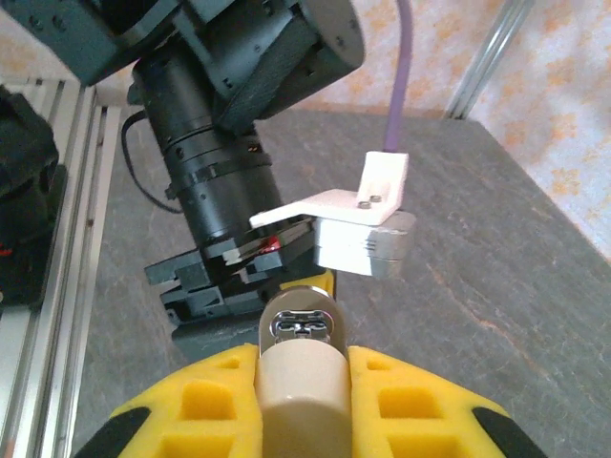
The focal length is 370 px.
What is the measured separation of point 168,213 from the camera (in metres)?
0.45

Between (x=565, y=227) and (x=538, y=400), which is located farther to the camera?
(x=565, y=227)

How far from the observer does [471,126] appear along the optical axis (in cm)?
78.4

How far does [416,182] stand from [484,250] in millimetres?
150

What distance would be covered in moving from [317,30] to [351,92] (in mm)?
638

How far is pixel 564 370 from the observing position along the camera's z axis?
41.9 cm

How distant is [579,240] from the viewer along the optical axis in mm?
593

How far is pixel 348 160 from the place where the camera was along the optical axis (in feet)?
1.99

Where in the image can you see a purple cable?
[406,67]

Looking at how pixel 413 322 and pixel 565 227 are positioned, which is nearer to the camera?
pixel 413 322

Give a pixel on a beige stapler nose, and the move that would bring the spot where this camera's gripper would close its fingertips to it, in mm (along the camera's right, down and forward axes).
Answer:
[300, 329], offset (-3, -10, -3)

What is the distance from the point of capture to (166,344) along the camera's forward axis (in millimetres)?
345

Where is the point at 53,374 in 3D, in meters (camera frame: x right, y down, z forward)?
(-0.214, 0.124, 0.309)

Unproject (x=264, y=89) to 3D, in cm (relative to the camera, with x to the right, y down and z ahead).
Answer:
(-2.0, -6.2, 16.9)

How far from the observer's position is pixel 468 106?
827mm

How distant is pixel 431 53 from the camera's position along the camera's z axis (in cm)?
73.4

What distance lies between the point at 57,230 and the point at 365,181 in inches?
14.35

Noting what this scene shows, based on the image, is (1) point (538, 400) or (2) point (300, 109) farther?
(2) point (300, 109)

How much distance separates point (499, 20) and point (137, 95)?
2.455ft
